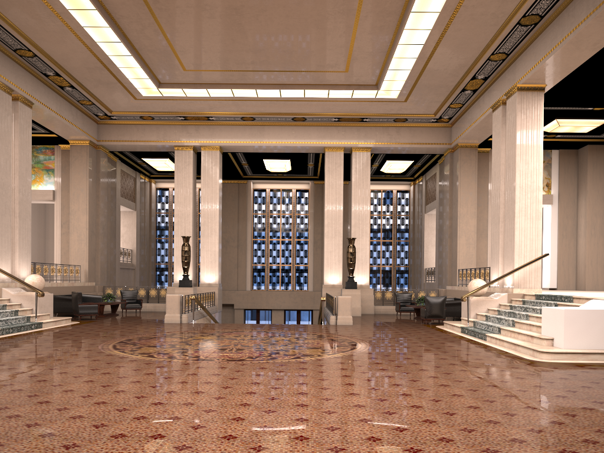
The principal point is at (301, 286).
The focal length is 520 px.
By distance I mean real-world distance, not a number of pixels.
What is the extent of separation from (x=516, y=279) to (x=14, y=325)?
1225cm

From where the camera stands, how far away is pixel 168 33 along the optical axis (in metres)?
13.1

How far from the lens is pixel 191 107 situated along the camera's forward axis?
60.0 feet

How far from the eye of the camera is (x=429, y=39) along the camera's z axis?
12995 mm

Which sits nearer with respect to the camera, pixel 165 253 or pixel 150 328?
pixel 150 328

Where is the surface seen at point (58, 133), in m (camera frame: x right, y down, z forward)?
(-8.56, -5.39, 18.29)

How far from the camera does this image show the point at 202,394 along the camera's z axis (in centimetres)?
560

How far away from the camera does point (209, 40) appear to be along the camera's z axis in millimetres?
13490

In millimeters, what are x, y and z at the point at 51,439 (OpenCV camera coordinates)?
(-1931, 1180, 4007)

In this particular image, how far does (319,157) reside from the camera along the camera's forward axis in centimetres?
2210

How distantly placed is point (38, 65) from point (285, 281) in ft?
50.7

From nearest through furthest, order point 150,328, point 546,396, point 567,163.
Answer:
point 546,396
point 150,328
point 567,163

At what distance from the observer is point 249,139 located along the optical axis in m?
19.7

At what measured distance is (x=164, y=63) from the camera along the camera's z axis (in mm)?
14964

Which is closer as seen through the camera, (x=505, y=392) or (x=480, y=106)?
(x=505, y=392)

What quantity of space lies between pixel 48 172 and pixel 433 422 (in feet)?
64.7

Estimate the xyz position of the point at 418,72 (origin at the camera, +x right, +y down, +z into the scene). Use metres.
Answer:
(3.39, -6.20, 15.10)

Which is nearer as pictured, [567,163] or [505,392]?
[505,392]

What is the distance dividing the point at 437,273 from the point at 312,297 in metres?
6.89

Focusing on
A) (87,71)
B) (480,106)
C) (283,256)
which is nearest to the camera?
(87,71)

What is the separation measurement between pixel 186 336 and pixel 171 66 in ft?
27.8

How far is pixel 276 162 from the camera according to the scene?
22609 mm

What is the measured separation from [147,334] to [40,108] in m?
8.73
